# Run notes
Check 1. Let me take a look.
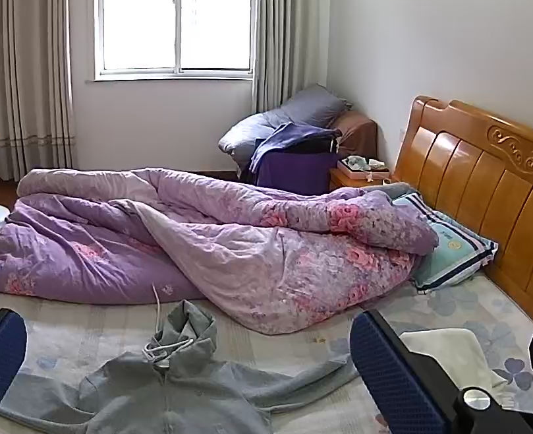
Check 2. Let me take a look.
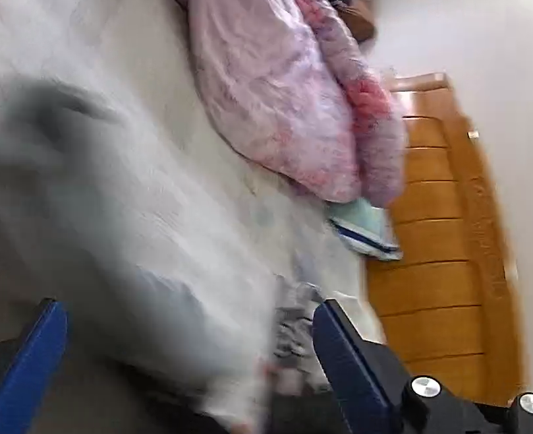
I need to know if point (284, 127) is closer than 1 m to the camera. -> yes
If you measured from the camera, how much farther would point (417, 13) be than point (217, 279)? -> roughly 1.60 m
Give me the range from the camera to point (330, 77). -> roughly 0.83 m
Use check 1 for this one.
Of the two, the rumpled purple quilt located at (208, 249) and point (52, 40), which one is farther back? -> point (52, 40)
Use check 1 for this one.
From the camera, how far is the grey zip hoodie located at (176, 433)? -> roughly 0.78 m
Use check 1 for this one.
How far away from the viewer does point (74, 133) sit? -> roughly 3.15 m
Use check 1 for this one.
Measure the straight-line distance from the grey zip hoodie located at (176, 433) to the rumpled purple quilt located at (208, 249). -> roughly 0.62 m
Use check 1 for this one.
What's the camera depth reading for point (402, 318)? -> roughly 1.26 m
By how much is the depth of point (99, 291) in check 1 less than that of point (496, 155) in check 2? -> 0.43 m
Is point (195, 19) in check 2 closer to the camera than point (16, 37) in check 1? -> yes
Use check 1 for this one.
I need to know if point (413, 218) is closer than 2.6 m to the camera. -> yes
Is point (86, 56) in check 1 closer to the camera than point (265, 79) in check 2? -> no
